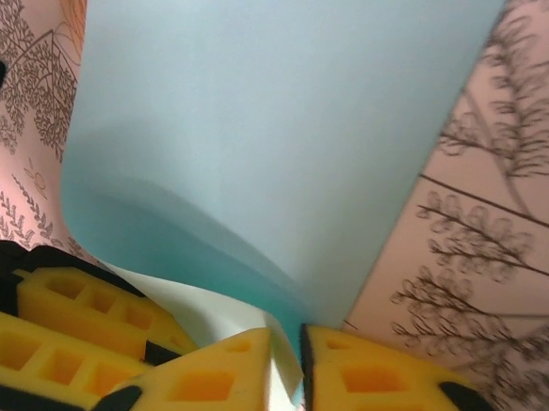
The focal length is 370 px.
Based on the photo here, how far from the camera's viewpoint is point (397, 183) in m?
0.069

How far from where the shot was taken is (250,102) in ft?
0.271

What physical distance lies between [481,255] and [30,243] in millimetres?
205

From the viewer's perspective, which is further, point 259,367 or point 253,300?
point 253,300

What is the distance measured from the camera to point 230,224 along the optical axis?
9.9 cm

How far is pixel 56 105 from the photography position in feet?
0.437

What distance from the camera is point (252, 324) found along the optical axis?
0.104 metres

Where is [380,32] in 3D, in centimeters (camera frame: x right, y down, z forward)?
(1.8, -3.0, 6.2)

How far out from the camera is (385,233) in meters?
0.073

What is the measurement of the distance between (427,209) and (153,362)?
0.095 metres

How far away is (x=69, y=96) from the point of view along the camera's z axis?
0.413ft

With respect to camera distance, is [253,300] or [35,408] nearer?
[35,408]

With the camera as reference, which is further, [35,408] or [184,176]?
[184,176]

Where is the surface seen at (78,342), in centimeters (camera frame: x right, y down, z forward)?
(-5.1, 3.6, 9.7)

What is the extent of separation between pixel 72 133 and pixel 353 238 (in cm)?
10.4

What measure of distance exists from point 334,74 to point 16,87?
13.9 cm

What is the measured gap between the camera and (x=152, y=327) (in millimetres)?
119

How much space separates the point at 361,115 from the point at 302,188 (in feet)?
0.069

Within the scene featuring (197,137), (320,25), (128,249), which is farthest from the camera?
(128,249)

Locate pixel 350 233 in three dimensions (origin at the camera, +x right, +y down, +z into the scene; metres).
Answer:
(0.016, 0.006, 0.078)

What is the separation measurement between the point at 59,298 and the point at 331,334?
82 mm

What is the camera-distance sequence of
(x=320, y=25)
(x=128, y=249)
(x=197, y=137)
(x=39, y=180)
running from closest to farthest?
1. (x=320, y=25)
2. (x=197, y=137)
3. (x=128, y=249)
4. (x=39, y=180)

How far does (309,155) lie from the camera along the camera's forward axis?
7.8cm
